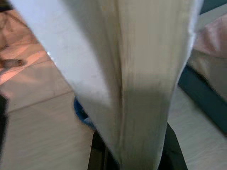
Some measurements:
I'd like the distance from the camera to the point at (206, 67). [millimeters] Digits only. 716
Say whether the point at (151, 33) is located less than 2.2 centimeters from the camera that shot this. No
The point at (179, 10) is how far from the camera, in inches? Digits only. 1.9
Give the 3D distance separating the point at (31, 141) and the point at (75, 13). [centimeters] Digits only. 104.2
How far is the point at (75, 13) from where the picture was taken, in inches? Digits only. 2.2
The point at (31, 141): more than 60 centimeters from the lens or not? Yes
